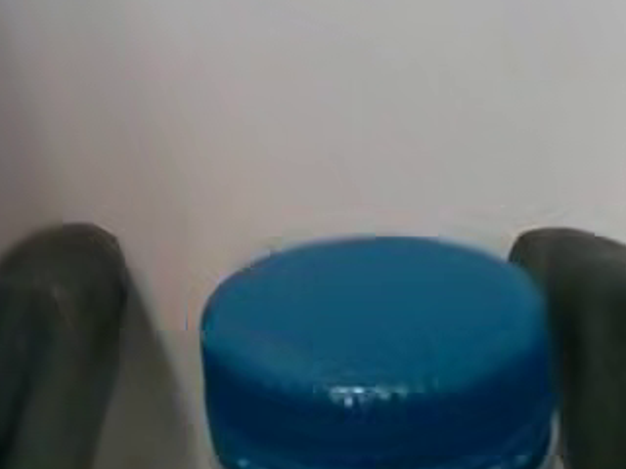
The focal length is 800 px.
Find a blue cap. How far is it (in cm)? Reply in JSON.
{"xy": [378, 368], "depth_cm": 6.4}
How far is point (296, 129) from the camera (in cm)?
10.0
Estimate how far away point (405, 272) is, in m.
0.079
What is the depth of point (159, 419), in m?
0.099
